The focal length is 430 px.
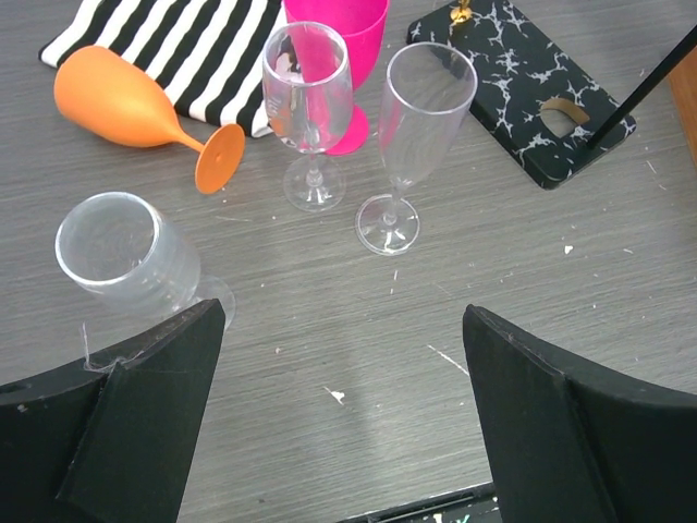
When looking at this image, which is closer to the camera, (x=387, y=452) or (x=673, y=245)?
(x=387, y=452)

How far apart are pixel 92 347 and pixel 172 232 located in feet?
0.69

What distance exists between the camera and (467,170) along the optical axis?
1.536 ft

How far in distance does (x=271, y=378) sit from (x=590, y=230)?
0.36m

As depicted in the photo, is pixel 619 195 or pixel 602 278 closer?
pixel 602 278

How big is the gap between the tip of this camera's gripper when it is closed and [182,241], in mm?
166

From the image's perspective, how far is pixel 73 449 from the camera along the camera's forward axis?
68mm

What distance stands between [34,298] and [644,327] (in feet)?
1.95

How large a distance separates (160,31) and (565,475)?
599 millimetres

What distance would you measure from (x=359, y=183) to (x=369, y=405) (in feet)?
0.74

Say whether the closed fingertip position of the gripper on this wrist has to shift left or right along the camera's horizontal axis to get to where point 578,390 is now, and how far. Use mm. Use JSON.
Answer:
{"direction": "right", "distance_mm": 44}

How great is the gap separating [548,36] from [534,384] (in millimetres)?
585

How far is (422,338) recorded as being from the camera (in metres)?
0.41

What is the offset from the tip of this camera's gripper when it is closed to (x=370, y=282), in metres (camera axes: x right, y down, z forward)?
(0.024, 0.002, 0.273)

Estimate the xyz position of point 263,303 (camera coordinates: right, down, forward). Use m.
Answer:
(-0.083, 0.038, 0.412)

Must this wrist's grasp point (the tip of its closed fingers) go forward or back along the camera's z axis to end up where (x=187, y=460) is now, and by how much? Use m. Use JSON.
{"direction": "back", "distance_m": 0.031}

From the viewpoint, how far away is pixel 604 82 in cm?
51.6

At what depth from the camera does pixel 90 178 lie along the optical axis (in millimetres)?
449

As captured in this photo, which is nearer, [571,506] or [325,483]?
[571,506]

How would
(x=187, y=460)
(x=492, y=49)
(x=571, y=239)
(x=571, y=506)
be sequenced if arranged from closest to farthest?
1. (x=571, y=506)
2. (x=187, y=460)
3. (x=571, y=239)
4. (x=492, y=49)

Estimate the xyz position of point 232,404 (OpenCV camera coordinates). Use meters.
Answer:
(-0.104, 0.126, 0.381)

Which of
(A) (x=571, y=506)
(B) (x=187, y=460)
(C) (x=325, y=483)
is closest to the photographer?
(A) (x=571, y=506)

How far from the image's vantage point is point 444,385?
0.39m

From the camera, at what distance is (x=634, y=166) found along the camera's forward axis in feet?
1.57

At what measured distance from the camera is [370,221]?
1.453ft

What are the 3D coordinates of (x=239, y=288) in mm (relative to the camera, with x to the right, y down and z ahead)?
(-107, 24, 416)

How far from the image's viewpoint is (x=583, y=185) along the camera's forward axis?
1.532 feet
